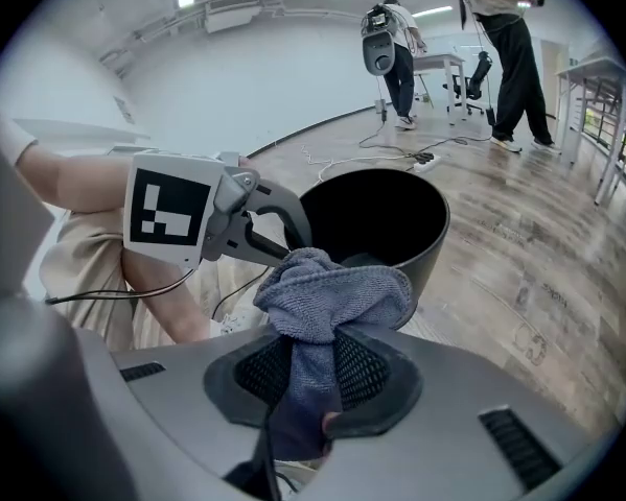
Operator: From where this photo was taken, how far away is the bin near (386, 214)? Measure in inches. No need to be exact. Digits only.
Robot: 11
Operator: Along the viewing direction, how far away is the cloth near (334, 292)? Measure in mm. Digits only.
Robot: 94
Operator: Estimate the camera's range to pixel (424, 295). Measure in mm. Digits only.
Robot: 312
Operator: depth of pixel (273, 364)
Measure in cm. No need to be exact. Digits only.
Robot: 8
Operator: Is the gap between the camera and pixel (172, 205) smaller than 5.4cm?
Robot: No
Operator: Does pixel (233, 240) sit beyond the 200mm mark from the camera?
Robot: No
